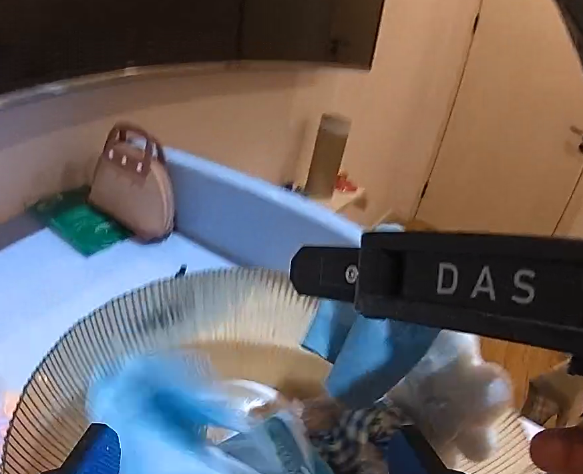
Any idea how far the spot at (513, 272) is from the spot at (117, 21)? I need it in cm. Roughly 36.8 cm
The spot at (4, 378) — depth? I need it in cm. Roughly 22.6 cm
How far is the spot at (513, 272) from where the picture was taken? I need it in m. Roughly 0.066 m
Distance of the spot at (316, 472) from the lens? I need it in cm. Roughly 13.2 cm
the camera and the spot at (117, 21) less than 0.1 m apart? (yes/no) No
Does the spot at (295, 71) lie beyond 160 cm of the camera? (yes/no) No
